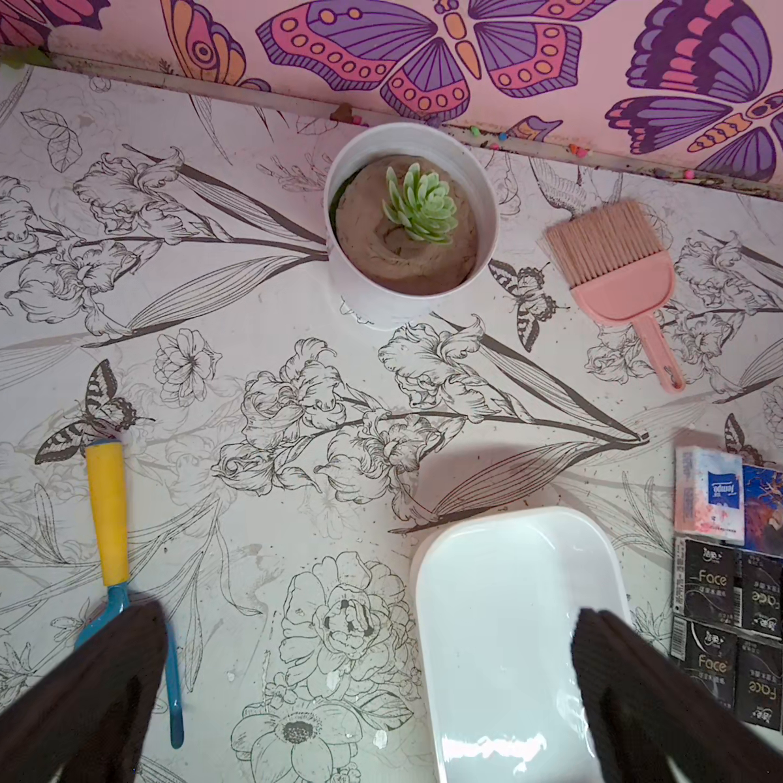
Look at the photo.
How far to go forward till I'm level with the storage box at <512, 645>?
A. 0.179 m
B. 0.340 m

A

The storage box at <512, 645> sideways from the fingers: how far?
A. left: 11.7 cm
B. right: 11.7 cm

B

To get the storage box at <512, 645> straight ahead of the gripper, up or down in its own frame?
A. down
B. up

A

